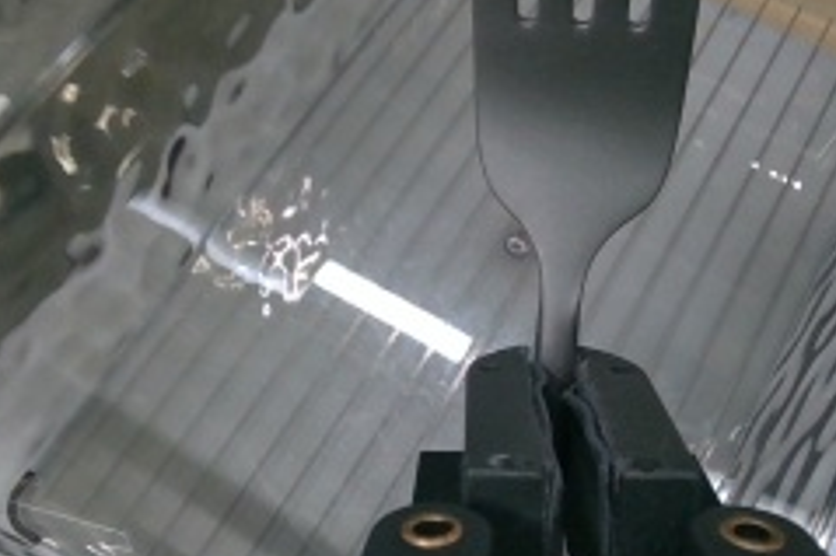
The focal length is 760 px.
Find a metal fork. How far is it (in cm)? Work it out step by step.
Position in the image: (582, 82)
Endpoints: (484, 159), (669, 159)
Size in the image = 669 − 484 = 185 px
True size ≈ 2.3 cm
Depth = focal length × true size / size in the image = 760 × 2.3 / 185 = 9.4 cm
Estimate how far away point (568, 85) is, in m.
0.09
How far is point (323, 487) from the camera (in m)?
0.19
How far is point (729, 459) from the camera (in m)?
0.19
